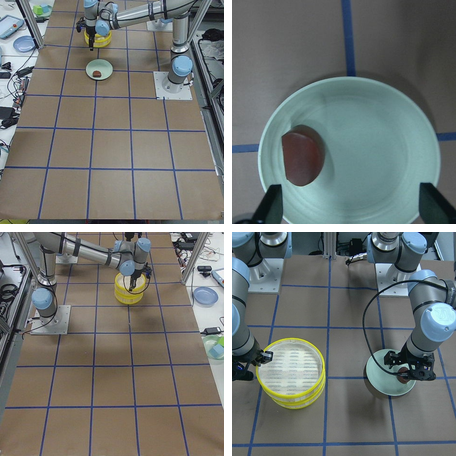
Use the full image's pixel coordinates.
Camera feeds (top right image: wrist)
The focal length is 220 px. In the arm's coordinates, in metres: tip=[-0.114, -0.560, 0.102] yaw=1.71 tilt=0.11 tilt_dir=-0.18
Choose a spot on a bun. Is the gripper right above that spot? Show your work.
Bun: pixel (302, 156)
Spot straight below the gripper: (345, 139)
Error right in the image ≈ -0.044 m
Error up in the image ≈ -0.004 m
Image right, in the arm's axes = (cos(yaw), sin(yaw)) = (cos(1.71), sin(1.71)) = (-0.139, 0.990)
Image up, in the arm's axes = (-sin(yaw), cos(yaw)) = (-0.990, -0.139)
Move = error right * image right + error up * image up = -0.044 * (-0.139, 0.990) + (-0.004) * (-0.990, -0.139) = (0.010, -0.043) m
Goal = tip + move = (-0.114, -0.560) + (0.010, -0.043) = (-0.104, -0.603) m
Length of the move = sqrt(0.010^2 + (-0.043)^2) = 0.044 m
Lined up (within 0.02 m)? 0.044 >= 0.02, so no
